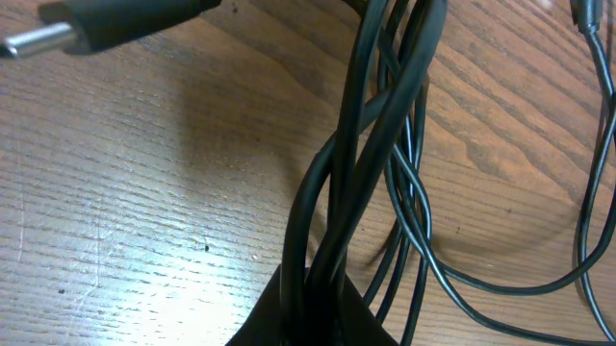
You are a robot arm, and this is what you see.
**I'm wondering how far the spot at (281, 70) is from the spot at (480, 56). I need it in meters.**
It's about 0.107 m.

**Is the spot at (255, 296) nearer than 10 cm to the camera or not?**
no

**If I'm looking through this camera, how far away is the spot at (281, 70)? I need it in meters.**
It's roughly 0.134 m from the lens.

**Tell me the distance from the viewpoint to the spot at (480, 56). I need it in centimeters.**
The spot at (480, 56) sits about 16.3 cm away.

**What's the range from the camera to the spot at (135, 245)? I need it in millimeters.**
The camera is 129 mm from the spot at (135, 245).

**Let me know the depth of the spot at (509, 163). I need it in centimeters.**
Roughly 18.3 cm.

